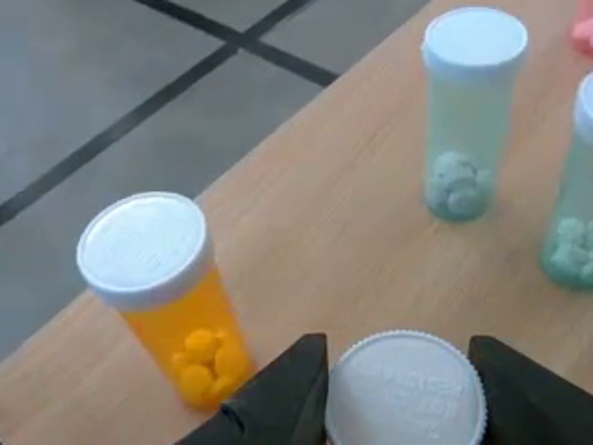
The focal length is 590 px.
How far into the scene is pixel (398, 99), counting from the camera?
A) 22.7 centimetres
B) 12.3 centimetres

A)

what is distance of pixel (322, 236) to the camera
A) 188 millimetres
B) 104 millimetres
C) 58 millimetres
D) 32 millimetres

A)

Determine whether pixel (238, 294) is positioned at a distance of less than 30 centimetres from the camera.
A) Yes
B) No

A)

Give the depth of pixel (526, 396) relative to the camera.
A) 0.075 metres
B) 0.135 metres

A)

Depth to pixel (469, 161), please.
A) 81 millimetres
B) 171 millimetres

B)

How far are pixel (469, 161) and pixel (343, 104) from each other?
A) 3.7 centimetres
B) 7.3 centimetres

B)

